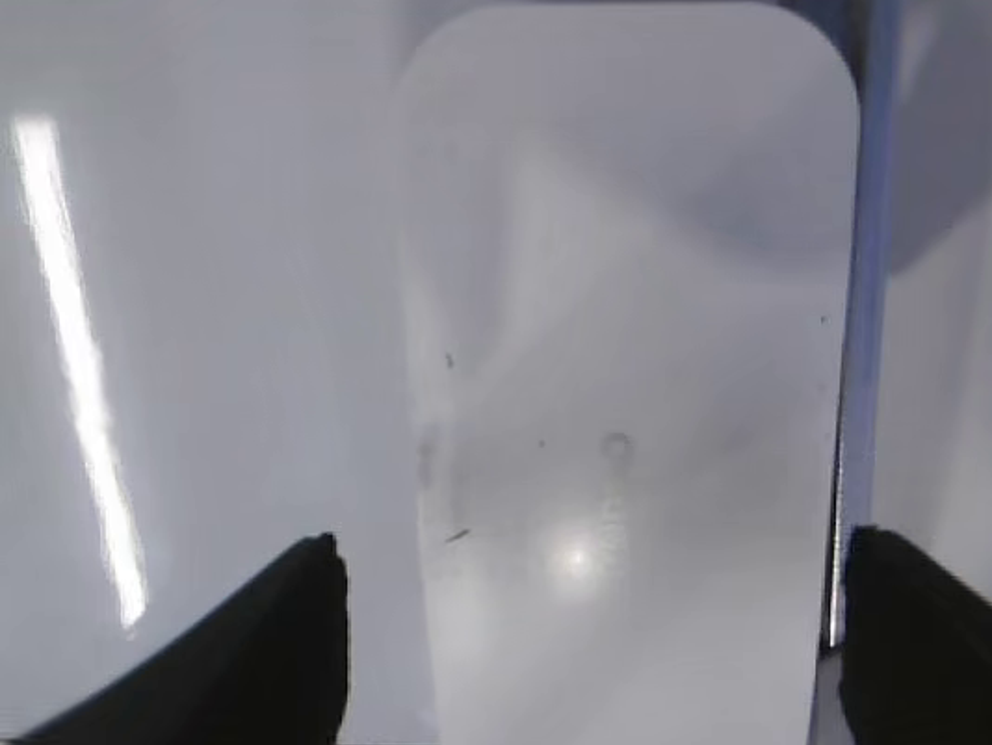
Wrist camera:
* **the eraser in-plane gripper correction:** Right 0.6 cm / up 1.6 cm
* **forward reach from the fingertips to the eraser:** 2.8 cm
